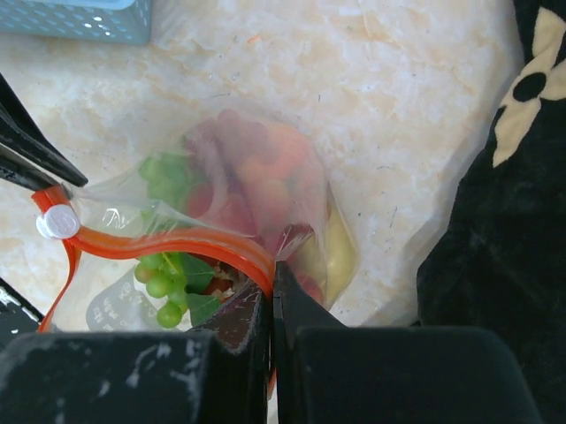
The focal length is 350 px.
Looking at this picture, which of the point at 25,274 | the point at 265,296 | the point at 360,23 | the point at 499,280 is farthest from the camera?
the point at 360,23

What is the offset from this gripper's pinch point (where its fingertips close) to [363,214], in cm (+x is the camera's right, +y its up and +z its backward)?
(9.1, 2.1, -23.1)

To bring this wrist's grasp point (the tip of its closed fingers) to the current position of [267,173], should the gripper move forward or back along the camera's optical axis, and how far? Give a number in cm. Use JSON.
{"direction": "forward", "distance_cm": 17.8}

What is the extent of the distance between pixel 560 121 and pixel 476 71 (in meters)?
0.130

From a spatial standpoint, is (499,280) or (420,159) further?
(420,159)

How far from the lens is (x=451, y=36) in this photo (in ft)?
1.257

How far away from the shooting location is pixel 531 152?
0.989 feet

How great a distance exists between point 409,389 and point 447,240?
35.6 cm

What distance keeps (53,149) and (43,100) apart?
0.778 feet

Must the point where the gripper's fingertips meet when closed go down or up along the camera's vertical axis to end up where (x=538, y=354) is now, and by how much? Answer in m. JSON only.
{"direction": "down", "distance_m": 0.078}

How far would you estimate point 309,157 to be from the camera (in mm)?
357

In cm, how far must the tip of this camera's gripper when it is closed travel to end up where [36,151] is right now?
11.5

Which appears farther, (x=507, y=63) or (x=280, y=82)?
(x=507, y=63)

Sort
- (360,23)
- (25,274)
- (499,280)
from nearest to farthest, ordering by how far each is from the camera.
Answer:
(499,280) → (25,274) → (360,23)

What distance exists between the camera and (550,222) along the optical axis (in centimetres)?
27.1

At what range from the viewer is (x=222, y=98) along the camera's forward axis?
1.174 ft

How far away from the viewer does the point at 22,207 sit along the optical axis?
34.0cm

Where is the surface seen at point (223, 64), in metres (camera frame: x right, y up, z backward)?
(-0.062, 0.156, -0.357)

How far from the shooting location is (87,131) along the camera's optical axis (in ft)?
1.129

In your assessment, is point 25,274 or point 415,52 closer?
point 25,274

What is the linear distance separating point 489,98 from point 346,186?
196 millimetres

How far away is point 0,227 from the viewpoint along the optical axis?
0.338 m

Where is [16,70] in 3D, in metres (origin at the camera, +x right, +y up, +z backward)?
(-0.260, 0.142, -0.335)

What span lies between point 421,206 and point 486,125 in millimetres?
121

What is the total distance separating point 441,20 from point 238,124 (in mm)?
256

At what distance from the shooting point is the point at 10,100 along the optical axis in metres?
0.145

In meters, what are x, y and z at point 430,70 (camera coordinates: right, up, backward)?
(0.164, 0.161, -0.382)
